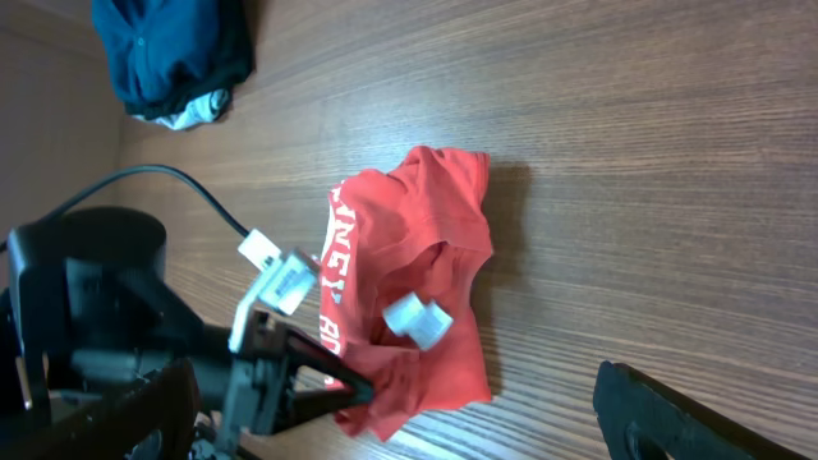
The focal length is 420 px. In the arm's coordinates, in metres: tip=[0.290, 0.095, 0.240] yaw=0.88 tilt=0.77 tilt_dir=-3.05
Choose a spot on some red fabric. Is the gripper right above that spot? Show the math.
Red fabric: pixel (407, 244)
Where the gripper would land: (602, 302)
Gap right in the image ≈ -0.132 m
Gap up in the image ≈ 0.042 m
Image right, in the arm's axes = (cos(yaw), sin(yaw)) = (cos(0.88), sin(0.88)) = (0.637, 0.771)
Image up, in the arm's axes = (-sin(yaw), cos(yaw)) = (-0.771, 0.637)
Move = gap right * image right + gap up * image up = -0.132 * (0.637, 0.771) + 0.042 * (-0.771, 0.637) = (-0.116, -0.075) m
Goal = tip + move = (0.290, 0.095) + (-0.116, -0.075) = (0.174, 0.020) m
Distance to move = sqrt((-0.116)^2 + (-0.075)^2) = 0.138 m
Lined up (within 0.02 m)? 0.138 >= 0.02, so no
